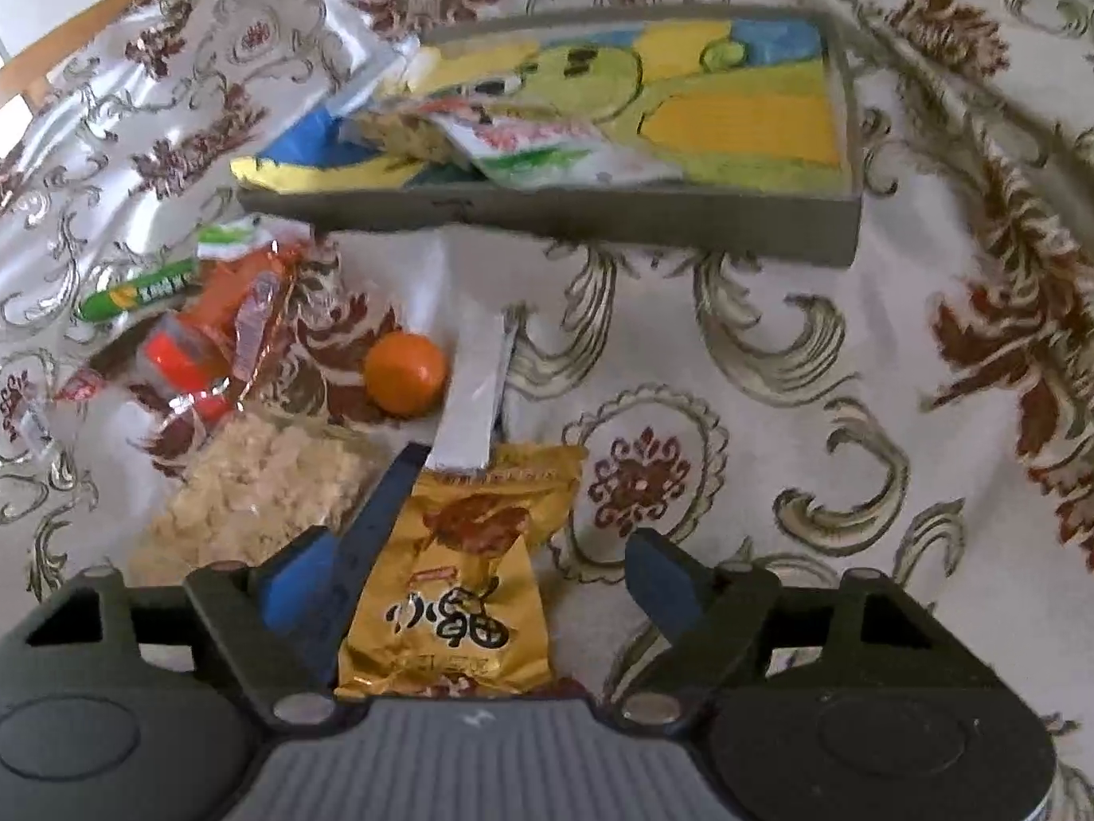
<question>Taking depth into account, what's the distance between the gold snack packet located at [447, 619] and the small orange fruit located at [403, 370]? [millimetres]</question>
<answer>around 108 mm</answer>
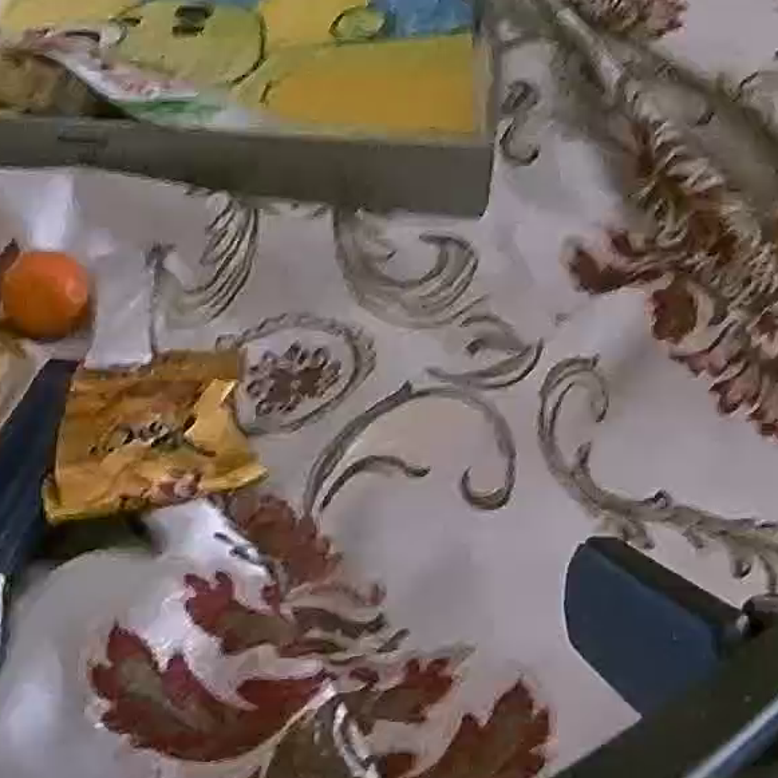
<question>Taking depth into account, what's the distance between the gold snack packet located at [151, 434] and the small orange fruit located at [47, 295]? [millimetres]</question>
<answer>around 103 mm</answer>
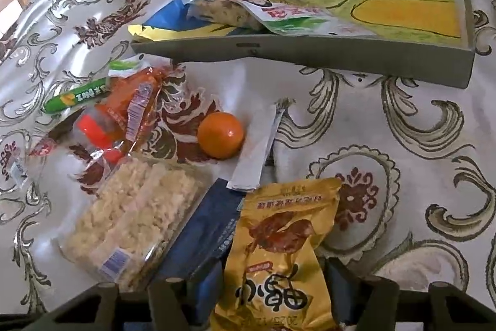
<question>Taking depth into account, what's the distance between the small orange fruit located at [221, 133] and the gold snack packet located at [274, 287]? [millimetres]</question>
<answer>around 130 mm</answer>
